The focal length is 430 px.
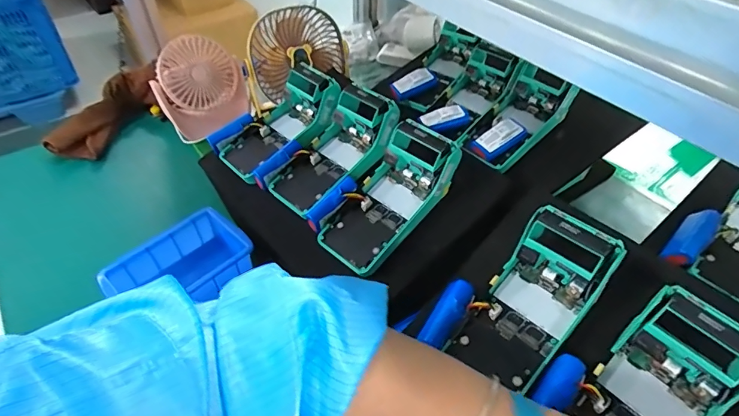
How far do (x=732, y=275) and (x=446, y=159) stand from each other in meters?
0.312

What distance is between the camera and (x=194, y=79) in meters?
0.676

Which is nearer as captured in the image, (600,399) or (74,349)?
(74,349)

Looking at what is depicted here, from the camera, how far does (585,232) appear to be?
14.14 inches

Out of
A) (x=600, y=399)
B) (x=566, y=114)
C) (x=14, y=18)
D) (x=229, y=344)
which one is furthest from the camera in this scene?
(x=14, y=18)

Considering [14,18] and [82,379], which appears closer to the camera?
[82,379]

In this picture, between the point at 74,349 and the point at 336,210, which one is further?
the point at 336,210

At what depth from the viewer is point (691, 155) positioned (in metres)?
0.713

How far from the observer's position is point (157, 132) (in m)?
0.725

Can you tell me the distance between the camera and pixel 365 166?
516mm

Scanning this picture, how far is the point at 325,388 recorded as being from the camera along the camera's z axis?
9.12 inches

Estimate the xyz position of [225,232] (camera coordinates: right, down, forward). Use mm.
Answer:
(-189, 32, 557)

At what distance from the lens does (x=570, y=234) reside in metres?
0.362

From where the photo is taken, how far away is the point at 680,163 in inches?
27.27

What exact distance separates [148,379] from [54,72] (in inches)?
81.22

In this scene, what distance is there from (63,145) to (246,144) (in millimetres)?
323

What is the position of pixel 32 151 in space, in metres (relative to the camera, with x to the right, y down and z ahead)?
(-0.517, -0.087, 0.653)

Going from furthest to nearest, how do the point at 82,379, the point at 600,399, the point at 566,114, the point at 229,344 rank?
the point at 566,114 → the point at 600,399 → the point at 229,344 → the point at 82,379

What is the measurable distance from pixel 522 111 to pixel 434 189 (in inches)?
9.60

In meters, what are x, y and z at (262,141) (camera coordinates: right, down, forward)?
(-0.146, -0.090, 0.577)

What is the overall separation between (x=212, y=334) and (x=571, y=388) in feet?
0.886

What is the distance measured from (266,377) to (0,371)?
11.2 centimetres

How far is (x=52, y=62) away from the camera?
1709 mm
